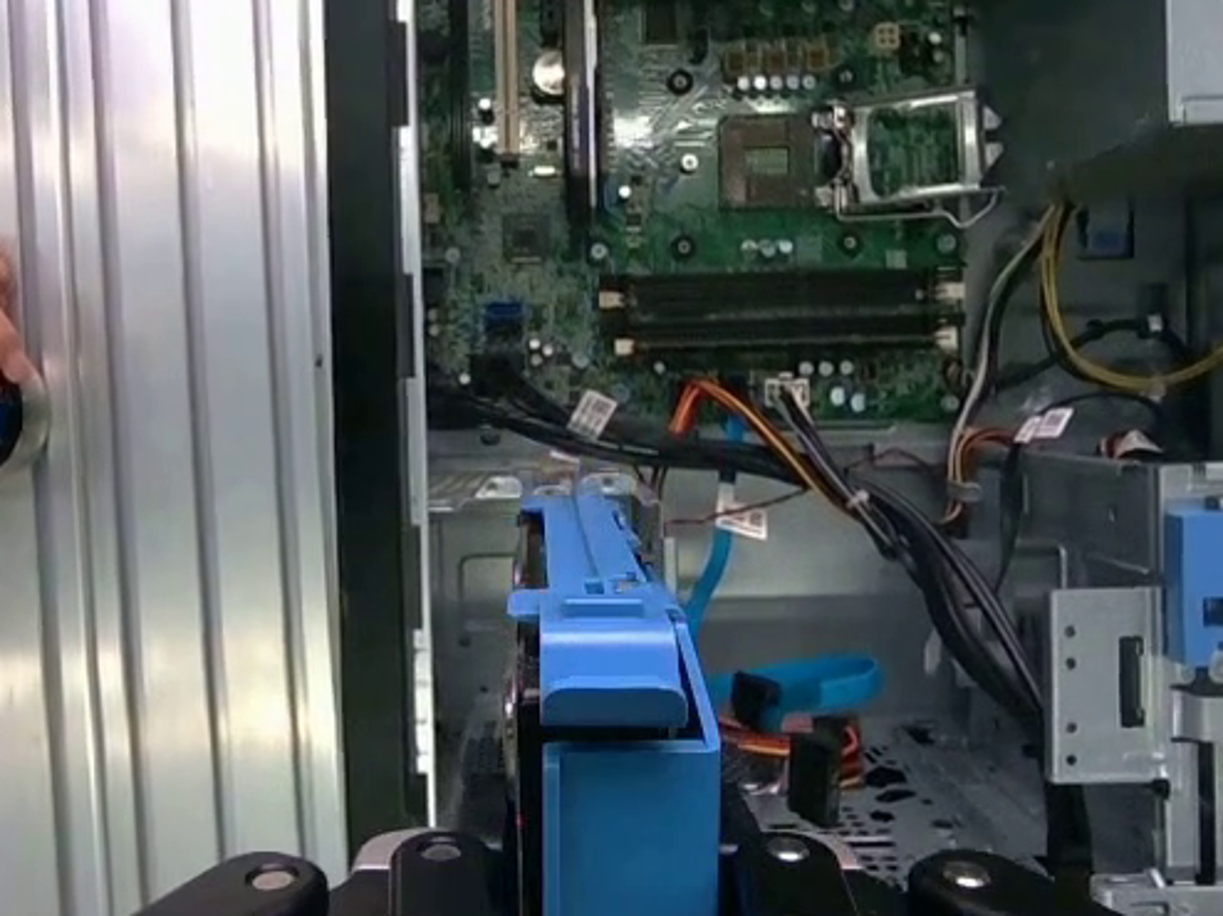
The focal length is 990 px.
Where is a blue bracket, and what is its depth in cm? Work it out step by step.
Pixel: (630, 786)
Opposite edges: (548, 739), (713, 722)
Apparent span = sqrt((713 - 548)^2 + (739 - 722)^2) = 166 px
Real span: about 2.1 cm
Depth = focal length * real span / apparent span = 990 * 2.1 / 166 = 12.5 cm
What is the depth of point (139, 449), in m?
0.47
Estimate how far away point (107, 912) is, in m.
0.47
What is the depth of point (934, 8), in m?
0.44
